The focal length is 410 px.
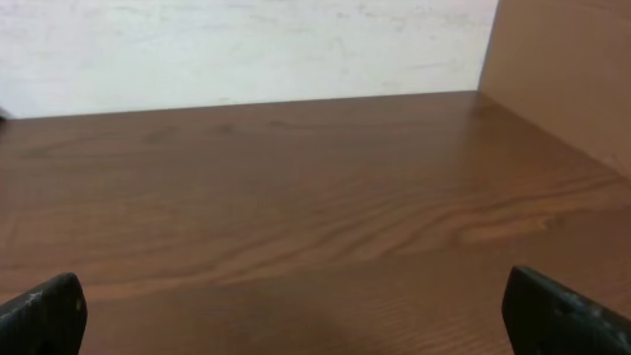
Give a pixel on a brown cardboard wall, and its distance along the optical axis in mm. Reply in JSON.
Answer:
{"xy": [608, 46], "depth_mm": 482}

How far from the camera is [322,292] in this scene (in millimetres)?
307

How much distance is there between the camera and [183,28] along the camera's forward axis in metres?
0.503

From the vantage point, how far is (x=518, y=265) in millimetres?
346

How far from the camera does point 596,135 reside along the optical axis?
509 millimetres

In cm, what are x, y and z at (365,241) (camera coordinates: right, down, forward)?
(4.2, 5.4, 35.8)

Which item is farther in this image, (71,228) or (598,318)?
(71,228)

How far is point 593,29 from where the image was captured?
0.494 m

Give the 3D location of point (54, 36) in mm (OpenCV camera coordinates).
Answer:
(-315, -170, 465)

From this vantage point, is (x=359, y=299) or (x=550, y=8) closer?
(x=359, y=299)

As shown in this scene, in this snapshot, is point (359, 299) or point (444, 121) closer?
point (359, 299)

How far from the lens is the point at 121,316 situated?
10.81 inches

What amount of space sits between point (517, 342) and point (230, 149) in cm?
40.8

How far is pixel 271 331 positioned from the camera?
0.275 meters

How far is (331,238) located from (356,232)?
0.083ft

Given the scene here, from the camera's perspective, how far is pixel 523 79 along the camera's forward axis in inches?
23.47

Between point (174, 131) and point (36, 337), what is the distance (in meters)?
0.450
